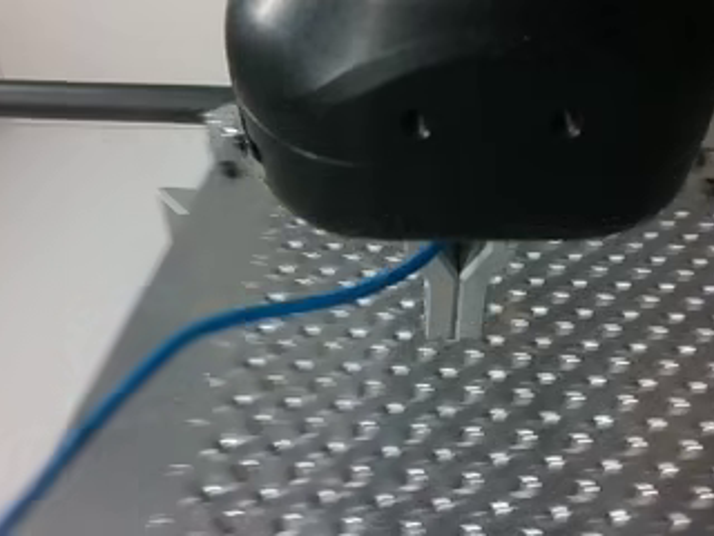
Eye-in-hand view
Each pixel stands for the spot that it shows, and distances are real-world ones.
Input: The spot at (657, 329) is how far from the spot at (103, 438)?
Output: Approximately 0.230 m.
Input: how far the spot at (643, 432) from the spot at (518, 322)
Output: Approximately 0.071 m.
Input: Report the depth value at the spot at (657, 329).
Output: Approximately 0.288 m.
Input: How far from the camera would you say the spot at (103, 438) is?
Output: Approximately 0.259 m.
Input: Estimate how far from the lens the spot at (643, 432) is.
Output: Approximately 0.248 m.
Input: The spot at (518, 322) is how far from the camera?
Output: Approximately 0.297 m.
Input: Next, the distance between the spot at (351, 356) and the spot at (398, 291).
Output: Approximately 0.045 m.
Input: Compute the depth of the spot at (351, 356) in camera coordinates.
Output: Approximately 0.285 m.
